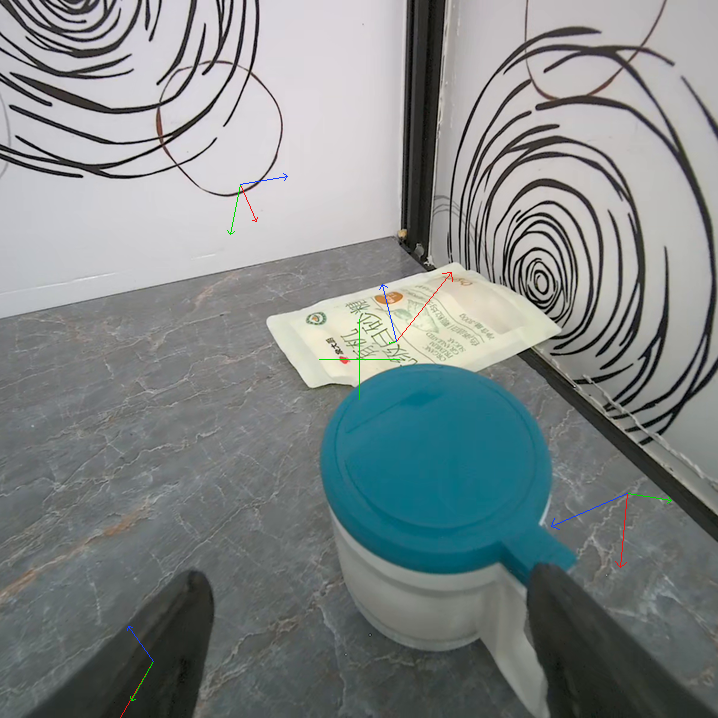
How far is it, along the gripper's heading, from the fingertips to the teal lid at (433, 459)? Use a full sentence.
Looking down the gripper's axis, the fingertips are behind the teal lid at (433, 459) by 5.1 cm.

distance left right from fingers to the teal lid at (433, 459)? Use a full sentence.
The left/right gap between the gripper fingers and the teal lid at (433, 459) measures 2.5 cm right.

